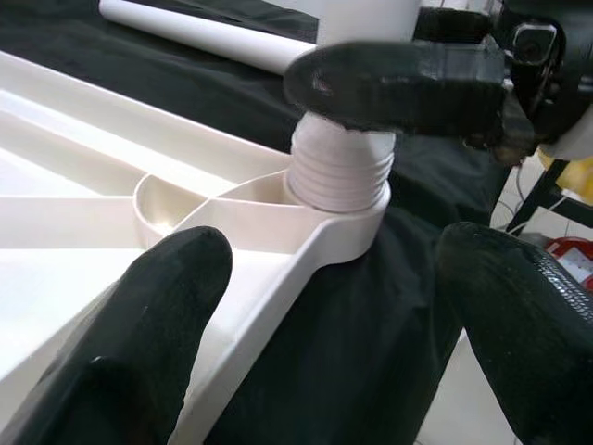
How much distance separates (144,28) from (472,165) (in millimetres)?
367

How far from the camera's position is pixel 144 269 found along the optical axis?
0.071 m

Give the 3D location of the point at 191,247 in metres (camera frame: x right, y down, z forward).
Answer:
(-0.024, 0.006, 0.082)

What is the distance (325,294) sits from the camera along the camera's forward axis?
0.635 feet

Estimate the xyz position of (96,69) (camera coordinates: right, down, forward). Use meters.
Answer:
(-0.188, -0.135, 0.341)

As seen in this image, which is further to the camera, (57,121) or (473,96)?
(57,121)

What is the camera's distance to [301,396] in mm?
152

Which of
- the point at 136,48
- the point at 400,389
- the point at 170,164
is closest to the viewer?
the point at 400,389

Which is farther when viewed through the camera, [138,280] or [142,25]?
[142,25]

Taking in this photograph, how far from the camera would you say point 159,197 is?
0.636 ft

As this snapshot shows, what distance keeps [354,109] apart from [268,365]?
109 mm

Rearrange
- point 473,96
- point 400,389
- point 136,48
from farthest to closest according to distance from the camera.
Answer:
point 136,48 → point 400,389 → point 473,96

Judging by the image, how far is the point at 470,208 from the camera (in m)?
0.259

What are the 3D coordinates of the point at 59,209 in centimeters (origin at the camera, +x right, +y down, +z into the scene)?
(-11.6, -0.4, 17.9)

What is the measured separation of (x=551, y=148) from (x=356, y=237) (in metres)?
0.093

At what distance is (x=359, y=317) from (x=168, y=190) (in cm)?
11.6

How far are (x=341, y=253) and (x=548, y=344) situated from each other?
141 millimetres

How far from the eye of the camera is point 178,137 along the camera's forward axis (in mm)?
234

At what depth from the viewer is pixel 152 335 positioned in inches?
2.42

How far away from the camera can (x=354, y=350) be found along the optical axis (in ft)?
0.564

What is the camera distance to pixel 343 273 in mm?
206

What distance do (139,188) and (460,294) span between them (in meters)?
0.154

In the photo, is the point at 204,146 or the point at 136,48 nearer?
the point at 204,146
